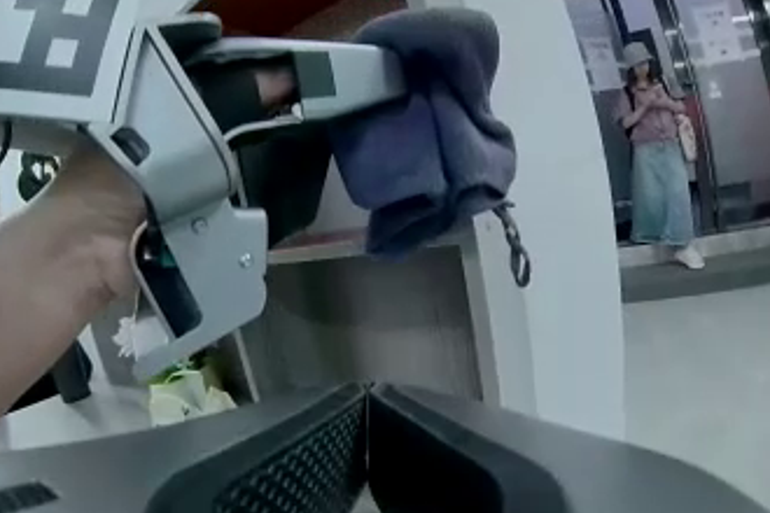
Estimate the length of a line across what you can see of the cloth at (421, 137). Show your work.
Actual size ≈ 12.0 cm
Endpoints: (402, 11), (437, 237)
Apparent size = √((437 - 402)² + (237 - 11)²) = 229 px
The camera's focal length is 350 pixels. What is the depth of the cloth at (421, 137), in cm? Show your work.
Distance from the camera = focal length × actual size / apparent size = 350 × 12.0 / 229 = 18.3 cm
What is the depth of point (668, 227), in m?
2.19
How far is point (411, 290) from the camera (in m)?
0.38
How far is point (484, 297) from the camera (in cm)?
20.5
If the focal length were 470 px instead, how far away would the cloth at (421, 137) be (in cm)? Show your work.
Distance from the camera = focal length × actual size / apparent size = 470 × 12.0 / 229 = 24.6 cm
